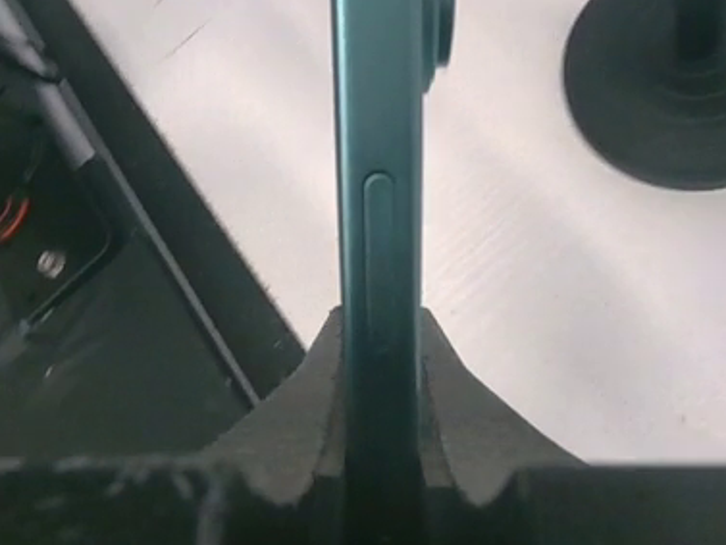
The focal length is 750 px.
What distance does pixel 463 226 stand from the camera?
0.34 metres

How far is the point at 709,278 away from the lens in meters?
0.29

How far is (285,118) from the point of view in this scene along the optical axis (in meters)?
0.39

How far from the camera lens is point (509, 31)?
1.158ft

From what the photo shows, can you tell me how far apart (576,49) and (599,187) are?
64 mm

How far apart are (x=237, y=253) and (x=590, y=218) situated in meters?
0.17

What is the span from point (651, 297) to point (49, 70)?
373 mm

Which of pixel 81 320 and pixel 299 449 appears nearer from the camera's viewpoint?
pixel 299 449

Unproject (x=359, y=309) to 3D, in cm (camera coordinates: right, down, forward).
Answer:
(0.0, 0.4, 7.5)

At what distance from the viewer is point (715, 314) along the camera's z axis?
286 mm

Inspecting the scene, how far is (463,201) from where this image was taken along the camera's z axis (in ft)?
1.11

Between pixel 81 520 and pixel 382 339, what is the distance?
4.5 centimetres

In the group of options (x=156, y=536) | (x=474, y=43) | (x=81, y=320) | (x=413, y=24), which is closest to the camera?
(x=156, y=536)

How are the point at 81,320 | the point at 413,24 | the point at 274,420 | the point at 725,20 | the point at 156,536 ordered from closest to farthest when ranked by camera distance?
1. the point at 156,536
2. the point at 413,24
3. the point at 274,420
4. the point at 725,20
5. the point at 81,320

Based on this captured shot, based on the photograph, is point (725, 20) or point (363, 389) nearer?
point (363, 389)

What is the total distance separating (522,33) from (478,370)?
16.1cm

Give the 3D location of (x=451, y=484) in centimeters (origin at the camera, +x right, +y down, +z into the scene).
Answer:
(0.8, 1.9, 6.9)

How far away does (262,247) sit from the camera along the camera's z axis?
0.37 meters

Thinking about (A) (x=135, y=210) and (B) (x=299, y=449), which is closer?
(B) (x=299, y=449)

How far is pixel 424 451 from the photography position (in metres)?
0.08

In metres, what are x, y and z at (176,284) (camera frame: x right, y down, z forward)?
(-0.094, 0.005, 0.385)

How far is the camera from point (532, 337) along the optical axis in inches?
12.26
